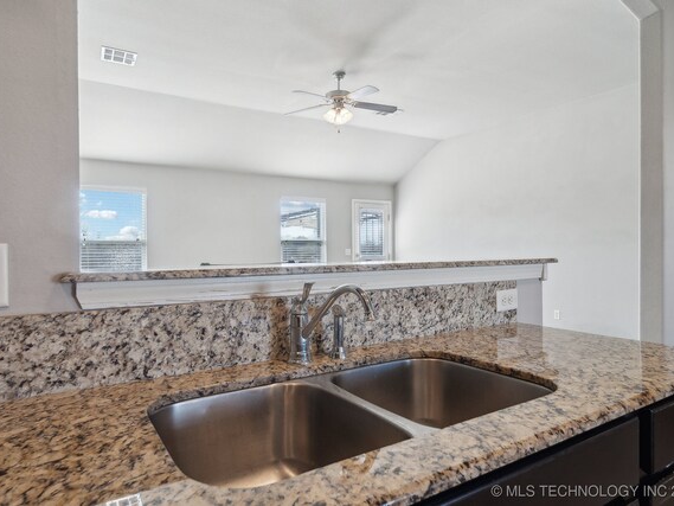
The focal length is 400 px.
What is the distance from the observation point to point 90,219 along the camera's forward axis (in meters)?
5.11

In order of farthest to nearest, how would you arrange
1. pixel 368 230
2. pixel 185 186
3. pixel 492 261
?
pixel 368 230
pixel 185 186
pixel 492 261

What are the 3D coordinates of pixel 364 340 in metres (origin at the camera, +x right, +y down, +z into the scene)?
(0.08, 0.27, 1.20)

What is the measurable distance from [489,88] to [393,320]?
3.90m

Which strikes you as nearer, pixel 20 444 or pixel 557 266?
pixel 20 444

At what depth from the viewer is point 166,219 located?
5.67m

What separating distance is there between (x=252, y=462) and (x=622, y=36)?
4.12m

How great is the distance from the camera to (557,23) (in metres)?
3.00

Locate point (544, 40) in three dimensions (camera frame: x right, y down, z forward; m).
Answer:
(1.68, -1.72, 3.25)

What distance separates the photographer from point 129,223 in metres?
5.40

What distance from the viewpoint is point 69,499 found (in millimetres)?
468

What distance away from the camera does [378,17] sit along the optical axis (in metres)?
2.85

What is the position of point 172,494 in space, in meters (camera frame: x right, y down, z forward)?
(-0.20, 0.29, 0.48)

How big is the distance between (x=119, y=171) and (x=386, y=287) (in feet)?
17.6

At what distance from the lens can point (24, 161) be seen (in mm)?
773

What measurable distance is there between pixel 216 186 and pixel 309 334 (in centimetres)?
551

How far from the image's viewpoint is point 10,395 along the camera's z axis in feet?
2.48

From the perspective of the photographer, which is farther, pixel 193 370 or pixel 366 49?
pixel 366 49

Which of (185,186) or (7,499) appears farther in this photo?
(185,186)

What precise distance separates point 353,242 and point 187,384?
6572 mm

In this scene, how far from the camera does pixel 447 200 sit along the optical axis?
653cm

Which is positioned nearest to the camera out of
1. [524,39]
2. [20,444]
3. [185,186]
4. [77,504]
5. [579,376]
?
[77,504]

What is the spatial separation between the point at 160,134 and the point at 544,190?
4.90 metres
